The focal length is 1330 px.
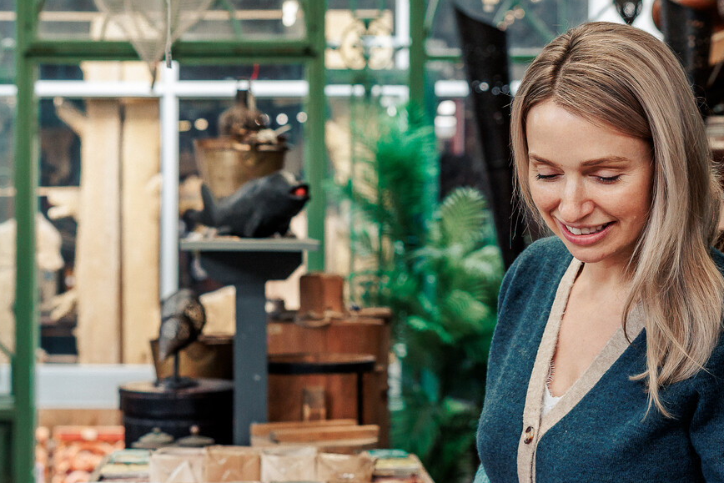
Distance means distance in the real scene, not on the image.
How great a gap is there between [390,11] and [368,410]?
272 centimetres

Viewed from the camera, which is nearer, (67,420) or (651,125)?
(651,125)

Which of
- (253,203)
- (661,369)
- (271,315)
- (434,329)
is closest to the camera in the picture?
(661,369)

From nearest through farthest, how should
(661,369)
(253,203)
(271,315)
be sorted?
1. (661,369)
2. (253,203)
3. (271,315)

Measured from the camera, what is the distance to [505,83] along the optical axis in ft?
21.0

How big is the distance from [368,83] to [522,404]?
193 inches

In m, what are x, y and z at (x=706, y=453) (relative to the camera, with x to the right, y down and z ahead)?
(0.41, 0.25, 1.64)

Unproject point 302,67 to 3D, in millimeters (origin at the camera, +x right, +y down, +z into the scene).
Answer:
(-300, -864, 6664)

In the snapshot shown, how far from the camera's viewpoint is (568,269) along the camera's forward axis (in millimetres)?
1928

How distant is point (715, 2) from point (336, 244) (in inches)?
100

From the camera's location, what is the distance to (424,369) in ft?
20.6

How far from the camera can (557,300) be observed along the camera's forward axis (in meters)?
1.90

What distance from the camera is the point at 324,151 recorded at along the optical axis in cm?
662

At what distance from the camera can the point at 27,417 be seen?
647 cm

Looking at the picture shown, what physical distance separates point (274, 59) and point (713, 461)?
17.1 ft

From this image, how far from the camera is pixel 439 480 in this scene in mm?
5898

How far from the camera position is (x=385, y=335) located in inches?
193

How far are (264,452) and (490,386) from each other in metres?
1.37

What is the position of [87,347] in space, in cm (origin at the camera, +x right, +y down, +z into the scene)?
(-140, 54, 667)

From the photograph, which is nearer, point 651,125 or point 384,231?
point 651,125

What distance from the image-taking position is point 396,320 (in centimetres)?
615

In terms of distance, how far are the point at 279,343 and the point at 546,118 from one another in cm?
317
